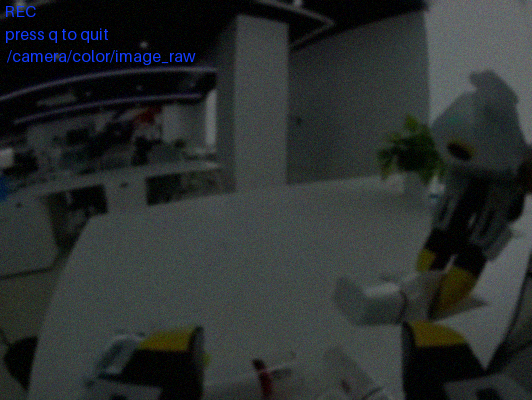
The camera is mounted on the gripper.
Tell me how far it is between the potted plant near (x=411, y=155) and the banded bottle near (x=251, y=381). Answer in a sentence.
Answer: The Euclidean distance from the potted plant near (x=411, y=155) to the banded bottle near (x=251, y=381) measures 108 cm.
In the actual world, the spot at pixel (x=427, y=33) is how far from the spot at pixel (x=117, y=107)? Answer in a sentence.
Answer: The straight-line distance between the spot at pixel (x=427, y=33) and the spot at pixel (x=117, y=107) is 618 cm.
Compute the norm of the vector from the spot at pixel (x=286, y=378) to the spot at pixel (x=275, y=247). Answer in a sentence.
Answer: In the real scene, the spot at pixel (x=286, y=378) and the spot at pixel (x=275, y=247) are separated by 39 cm, point to point.
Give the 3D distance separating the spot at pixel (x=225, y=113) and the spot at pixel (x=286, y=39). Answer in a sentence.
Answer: The actual distance between the spot at pixel (x=225, y=113) and the spot at pixel (x=286, y=39) is close to 118 cm.
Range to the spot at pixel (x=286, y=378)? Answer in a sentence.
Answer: The image puts the spot at pixel (x=286, y=378) at a depth of 23 cm.
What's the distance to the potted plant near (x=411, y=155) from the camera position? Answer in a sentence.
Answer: Seen from the camera, the potted plant near (x=411, y=155) lies at a depth of 100 cm.
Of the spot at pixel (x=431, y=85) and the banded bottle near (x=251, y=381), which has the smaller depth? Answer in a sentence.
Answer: Of the banded bottle near (x=251, y=381) and the spot at pixel (x=431, y=85), the one nearer the lens is the banded bottle near (x=251, y=381).
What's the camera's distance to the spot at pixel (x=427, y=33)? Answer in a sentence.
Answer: By my estimate, the spot at pixel (x=427, y=33) is 190 cm from the camera.
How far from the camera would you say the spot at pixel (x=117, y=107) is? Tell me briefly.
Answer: The depth of the spot at pixel (x=117, y=107) is 518 cm.
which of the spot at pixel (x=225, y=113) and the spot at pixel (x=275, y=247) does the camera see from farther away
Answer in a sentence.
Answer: Ranking the spot at pixel (x=225, y=113) and the spot at pixel (x=275, y=247) by depth, the farther comes out as the spot at pixel (x=225, y=113).
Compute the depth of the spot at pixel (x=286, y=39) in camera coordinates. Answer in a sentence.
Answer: The spot at pixel (x=286, y=39) has a depth from the camera of 274 cm.
